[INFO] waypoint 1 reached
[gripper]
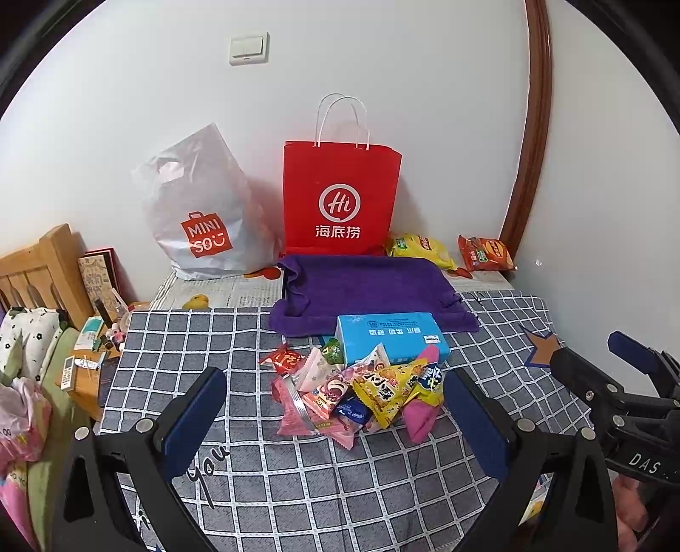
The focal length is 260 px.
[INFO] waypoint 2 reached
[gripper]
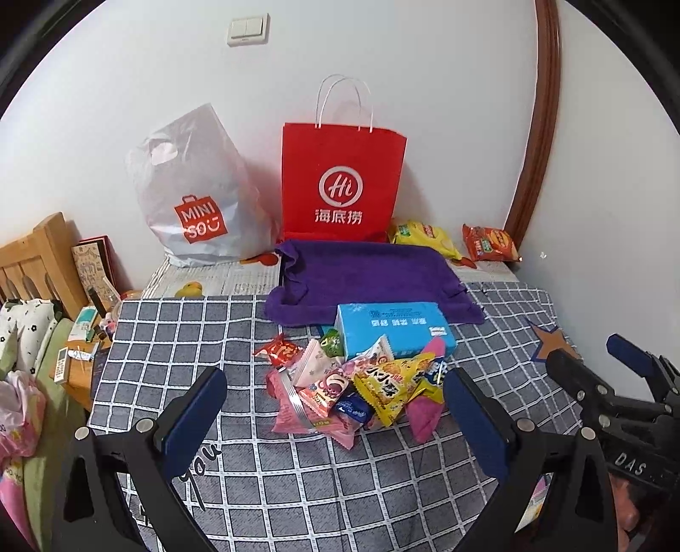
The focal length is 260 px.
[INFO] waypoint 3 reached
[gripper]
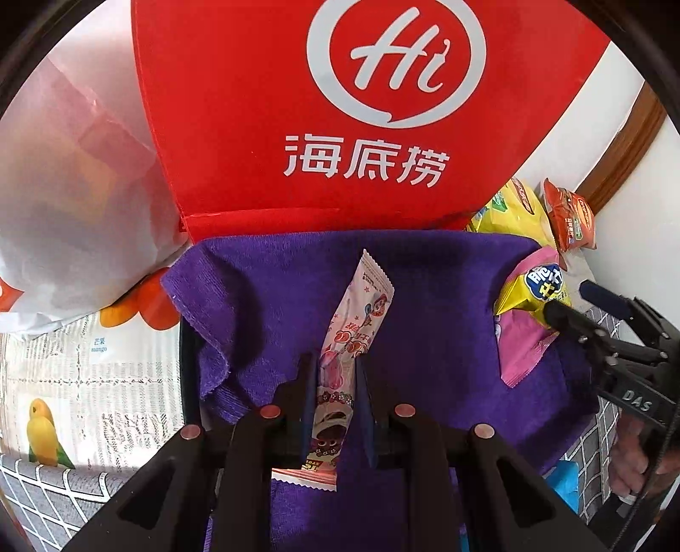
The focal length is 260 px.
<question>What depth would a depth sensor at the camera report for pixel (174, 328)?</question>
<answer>0.155 m</answer>
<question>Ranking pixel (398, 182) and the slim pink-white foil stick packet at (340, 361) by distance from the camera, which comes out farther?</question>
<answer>pixel (398, 182)</answer>
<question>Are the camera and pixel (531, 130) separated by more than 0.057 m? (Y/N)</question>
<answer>Y</answer>
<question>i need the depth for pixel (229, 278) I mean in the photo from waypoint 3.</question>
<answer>0.150 m</answer>
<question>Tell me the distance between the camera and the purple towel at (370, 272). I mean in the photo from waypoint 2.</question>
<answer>0.518 m</answer>
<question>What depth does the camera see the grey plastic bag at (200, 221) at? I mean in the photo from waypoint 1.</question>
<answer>0.441 m</answer>
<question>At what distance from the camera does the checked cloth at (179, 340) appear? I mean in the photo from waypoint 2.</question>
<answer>0.347 m</answer>
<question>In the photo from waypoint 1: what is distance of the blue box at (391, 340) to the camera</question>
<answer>0.352 m</answer>
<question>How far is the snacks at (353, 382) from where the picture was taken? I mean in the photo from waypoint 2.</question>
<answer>0.258 m</answer>
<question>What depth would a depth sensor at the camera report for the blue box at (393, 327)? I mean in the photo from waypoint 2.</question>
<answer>0.334 m</answer>
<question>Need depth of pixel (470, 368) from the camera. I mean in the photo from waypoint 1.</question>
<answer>0.385 m</answer>
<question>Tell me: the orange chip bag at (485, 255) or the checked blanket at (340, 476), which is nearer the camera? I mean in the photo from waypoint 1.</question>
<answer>the checked blanket</answer>
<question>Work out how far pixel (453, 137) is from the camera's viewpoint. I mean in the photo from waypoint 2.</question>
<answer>0.512 m</answer>
